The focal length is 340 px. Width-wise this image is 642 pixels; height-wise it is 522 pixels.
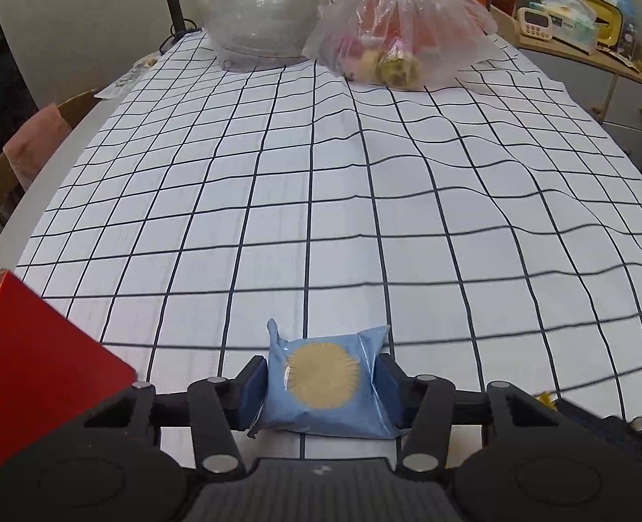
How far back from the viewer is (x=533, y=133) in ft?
0.962

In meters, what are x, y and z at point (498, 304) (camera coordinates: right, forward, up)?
(0.107, 0.184, -0.025)

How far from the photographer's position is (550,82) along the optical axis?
1.220 ft

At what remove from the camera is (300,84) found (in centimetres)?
38.4

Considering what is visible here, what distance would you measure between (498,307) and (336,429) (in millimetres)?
119

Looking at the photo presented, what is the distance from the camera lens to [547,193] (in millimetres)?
234

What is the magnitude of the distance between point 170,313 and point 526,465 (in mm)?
207

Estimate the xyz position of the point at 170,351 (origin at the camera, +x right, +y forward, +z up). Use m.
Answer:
(-0.091, 0.187, -0.054)

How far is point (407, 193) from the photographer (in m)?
0.246

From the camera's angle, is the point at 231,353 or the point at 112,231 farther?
the point at 112,231

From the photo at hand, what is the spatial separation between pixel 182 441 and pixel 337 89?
1.202ft

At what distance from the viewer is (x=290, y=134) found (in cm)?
31.3

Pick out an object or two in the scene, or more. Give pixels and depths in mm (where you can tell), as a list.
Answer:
- checked tablecloth [325, 205]: 247 mm
- blue cookie packet [325, 388]: 139 mm
- red box [28, 388]
- clear bag [257, 18]

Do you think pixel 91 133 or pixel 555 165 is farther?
pixel 91 133

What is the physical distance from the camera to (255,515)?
0.044 m

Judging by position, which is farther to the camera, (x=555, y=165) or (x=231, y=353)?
(x=555, y=165)

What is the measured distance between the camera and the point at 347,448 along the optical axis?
143 millimetres

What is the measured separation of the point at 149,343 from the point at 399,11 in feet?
1.293
